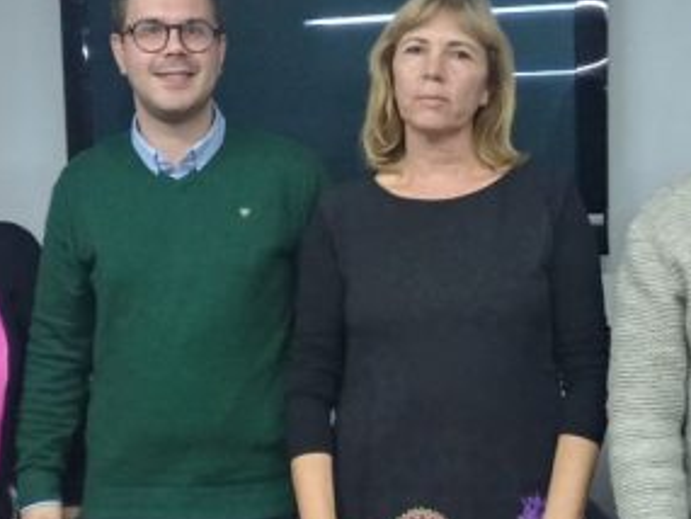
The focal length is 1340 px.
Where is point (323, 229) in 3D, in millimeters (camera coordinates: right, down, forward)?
(-33, -45, 2031)

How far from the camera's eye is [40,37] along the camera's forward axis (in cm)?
382

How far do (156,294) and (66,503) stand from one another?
413 millimetres

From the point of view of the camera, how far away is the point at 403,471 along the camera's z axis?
74.8 inches

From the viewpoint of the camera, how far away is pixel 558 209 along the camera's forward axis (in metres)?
1.96

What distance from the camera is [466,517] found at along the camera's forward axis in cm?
188

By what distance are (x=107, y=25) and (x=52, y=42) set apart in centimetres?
45

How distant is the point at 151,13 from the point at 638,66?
5.07ft

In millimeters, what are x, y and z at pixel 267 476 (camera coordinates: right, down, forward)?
(-123, 346, 2113)

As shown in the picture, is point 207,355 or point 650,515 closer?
point 650,515

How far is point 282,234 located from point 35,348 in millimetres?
458

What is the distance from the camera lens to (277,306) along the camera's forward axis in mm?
2154

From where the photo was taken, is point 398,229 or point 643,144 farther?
point 643,144

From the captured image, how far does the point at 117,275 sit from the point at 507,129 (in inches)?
25.9

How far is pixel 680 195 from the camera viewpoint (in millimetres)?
1874

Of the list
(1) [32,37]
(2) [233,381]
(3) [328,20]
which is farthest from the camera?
(1) [32,37]

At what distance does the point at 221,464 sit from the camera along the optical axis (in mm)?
2096

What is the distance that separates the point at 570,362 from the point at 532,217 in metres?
0.22

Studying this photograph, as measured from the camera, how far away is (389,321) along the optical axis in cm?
193

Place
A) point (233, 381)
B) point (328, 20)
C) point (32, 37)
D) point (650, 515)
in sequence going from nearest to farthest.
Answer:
point (650, 515)
point (233, 381)
point (328, 20)
point (32, 37)

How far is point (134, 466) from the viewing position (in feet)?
6.92

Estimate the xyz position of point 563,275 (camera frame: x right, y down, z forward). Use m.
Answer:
(0.32, 0.02, 1.93)

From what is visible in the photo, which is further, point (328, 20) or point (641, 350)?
point (328, 20)
